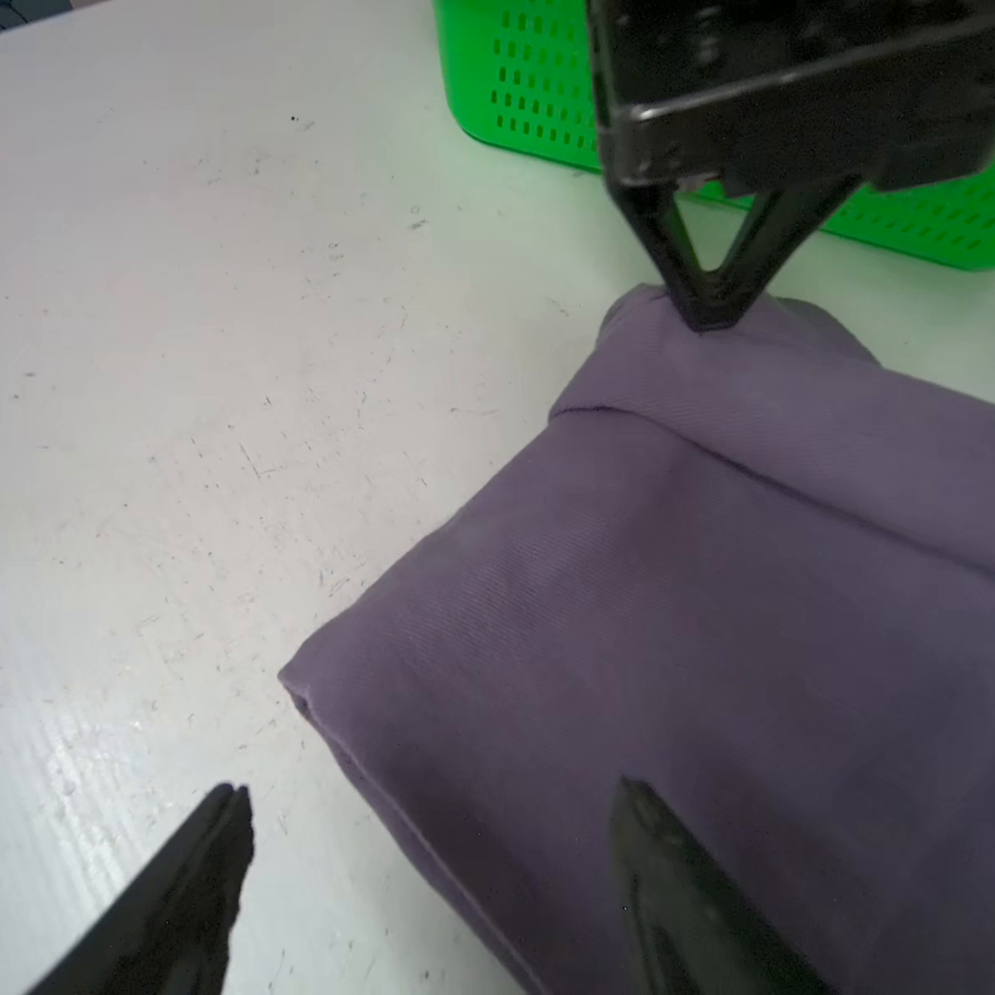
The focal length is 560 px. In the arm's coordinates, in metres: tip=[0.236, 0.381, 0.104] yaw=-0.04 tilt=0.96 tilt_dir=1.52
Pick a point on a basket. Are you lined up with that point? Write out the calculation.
Basket: pixel (510, 97)
Spot straight below the gripper: (423, 810)
Offset right in the picture ≈ 0.044 m
Offset up in the picture ≈ 0.291 m
Picture right, in the arm's axes = (cos(yaw), sin(yaw)) = (cos(-0.04), sin(-0.04)) = (0.999, -0.040)
Picture up, in the arm's axes = (-sin(yaw), cos(yaw)) = (0.040, 0.999)
Move = offset right · picture right + offset up · picture up = 0.044 · (0.999, -0.040) + 0.291 · (0.040, 0.999) = (0.056, 0.289) m
Target = tip + move = (0.236, 0.381) + (0.056, 0.289) = (0.292, 0.670) m
Distance to move = √(0.056² + 0.289²) = 0.294 m
Lined up (within 0.02 m)? 0.294 ≥ 0.02, so no
